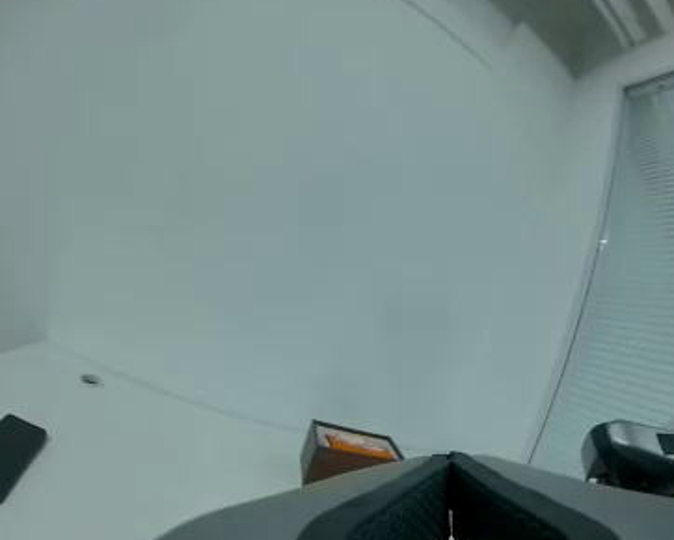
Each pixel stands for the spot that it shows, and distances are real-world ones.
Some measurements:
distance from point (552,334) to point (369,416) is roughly 0.615 m
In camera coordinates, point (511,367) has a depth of 0.756 m.
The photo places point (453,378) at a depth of 0.809 m.
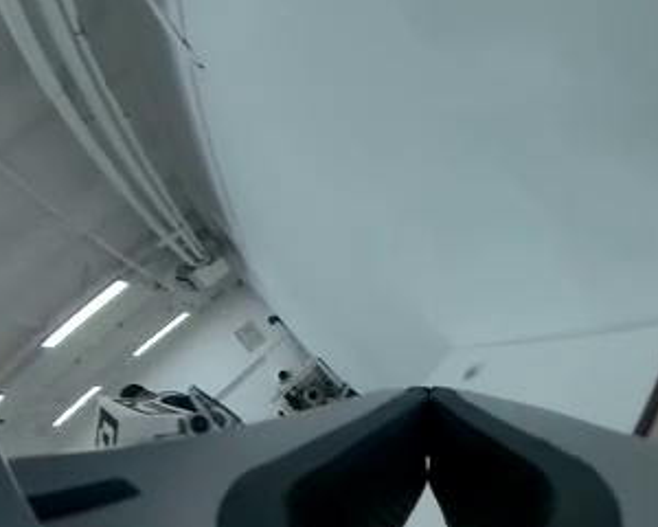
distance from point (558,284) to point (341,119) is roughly 0.477 m
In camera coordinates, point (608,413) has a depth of 0.286 m.
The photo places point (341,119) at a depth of 0.588 m.
